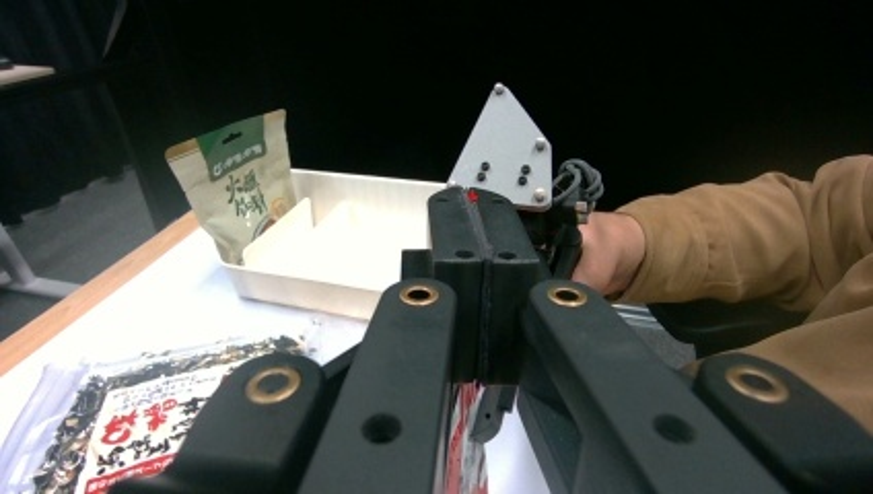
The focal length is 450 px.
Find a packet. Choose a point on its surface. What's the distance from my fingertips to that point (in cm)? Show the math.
Where the fingertips would meet: pixel (455, 228), depth ≈ 10.8 cm
Packet: pixel (229, 163), depth ≈ 43.4 cm
Ahead = object depth − fingertip depth = 43.4 − 10.8 = 32.6 cm
Right of the fingertips ≈ -20.6 cm
Down from the fingertips ≈ -7.7 cm
Distance = √(ahead² + right² + down²) = √(32.6² + (-20.6)² + (-7.7)²) = 39.3 cm
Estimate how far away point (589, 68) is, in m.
0.877
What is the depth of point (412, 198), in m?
0.497
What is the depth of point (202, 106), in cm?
130.3
